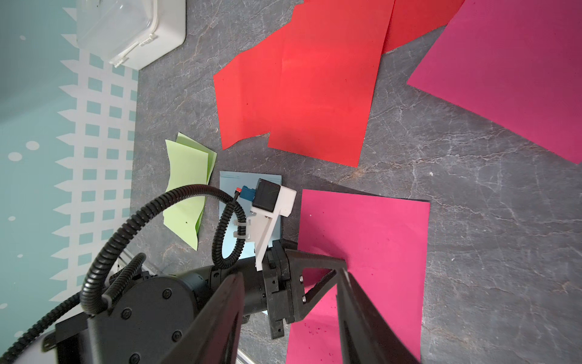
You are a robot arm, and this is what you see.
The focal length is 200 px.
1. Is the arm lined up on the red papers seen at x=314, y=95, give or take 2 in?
no
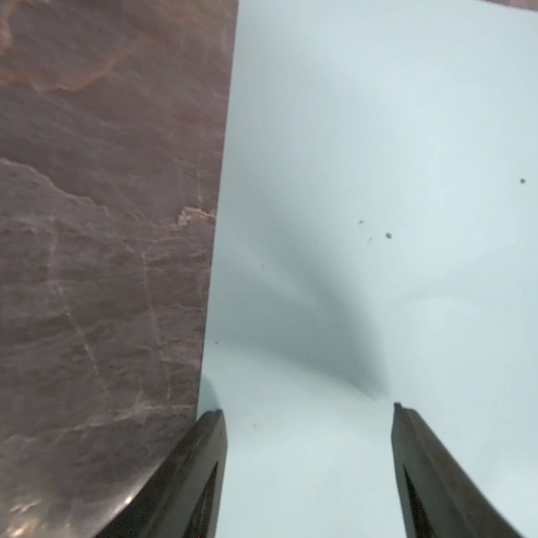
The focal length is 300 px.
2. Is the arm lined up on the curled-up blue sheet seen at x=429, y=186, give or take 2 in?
no
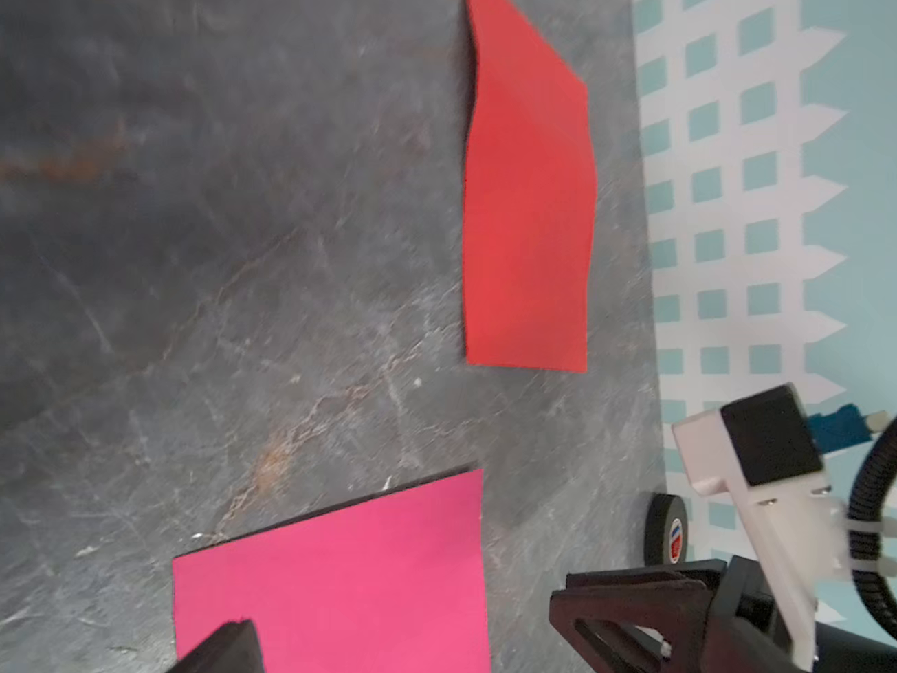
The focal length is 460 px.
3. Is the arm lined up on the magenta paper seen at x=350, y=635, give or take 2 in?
no
